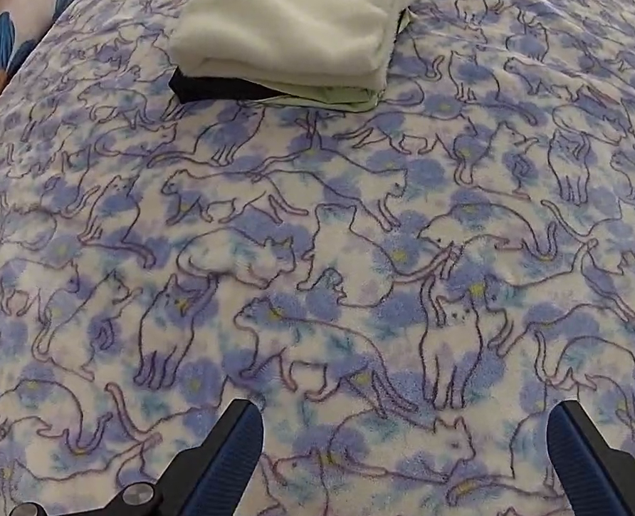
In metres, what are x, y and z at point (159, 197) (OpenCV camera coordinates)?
(-0.174, -0.067, 0.453)

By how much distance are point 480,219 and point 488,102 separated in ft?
0.594

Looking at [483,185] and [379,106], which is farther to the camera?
[379,106]

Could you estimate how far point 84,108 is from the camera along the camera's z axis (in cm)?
53.8

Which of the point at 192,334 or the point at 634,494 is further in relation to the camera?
the point at 192,334

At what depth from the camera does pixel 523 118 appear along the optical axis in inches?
18.93

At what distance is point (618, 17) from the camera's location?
1.943 feet

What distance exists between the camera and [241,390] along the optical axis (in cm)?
34.4

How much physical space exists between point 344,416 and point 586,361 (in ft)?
0.740

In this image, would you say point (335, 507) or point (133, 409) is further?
point (133, 409)

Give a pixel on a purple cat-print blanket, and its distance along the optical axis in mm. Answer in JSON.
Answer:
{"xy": [403, 251], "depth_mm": 402}

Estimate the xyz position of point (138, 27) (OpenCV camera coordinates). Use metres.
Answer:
(-0.314, -0.382, 0.618)

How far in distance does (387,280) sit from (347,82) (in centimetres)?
23.9

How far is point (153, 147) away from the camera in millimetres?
491

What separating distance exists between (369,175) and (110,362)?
1.031ft

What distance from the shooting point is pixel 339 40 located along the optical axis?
1.462ft

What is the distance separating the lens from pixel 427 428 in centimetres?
31.7

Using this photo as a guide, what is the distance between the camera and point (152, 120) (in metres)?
0.522
